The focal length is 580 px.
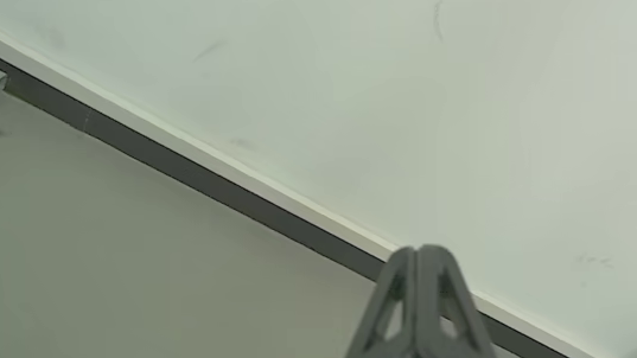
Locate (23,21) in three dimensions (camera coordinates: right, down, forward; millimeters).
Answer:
(-328, -174, 722)

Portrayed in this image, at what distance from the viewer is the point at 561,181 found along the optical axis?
0.685 metres

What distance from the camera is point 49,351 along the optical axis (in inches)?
21.40

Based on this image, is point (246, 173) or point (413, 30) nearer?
point (413, 30)

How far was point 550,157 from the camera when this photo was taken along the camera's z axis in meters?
0.673

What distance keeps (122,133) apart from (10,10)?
174mm

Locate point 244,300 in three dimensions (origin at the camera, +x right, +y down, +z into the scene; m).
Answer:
(-0.085, 0.143, 0.684)

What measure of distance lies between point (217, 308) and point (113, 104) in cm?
27.7

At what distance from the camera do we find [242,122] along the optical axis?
73.1 cm

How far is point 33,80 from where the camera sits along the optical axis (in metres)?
0.742

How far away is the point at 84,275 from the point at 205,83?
0.254m

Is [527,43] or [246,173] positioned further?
[246,173]

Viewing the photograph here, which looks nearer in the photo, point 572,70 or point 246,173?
point 572,70

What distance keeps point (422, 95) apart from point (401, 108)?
3.0 centimetres

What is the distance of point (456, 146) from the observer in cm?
69.1

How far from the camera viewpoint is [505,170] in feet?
2.271

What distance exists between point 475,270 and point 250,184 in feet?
1.057

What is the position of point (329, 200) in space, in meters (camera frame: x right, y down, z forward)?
(0.015, 0.030, 0.761)

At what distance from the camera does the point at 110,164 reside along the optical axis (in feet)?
2.477

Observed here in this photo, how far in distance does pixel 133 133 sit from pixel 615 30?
0.572 metres

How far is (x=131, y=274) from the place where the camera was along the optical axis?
646mm
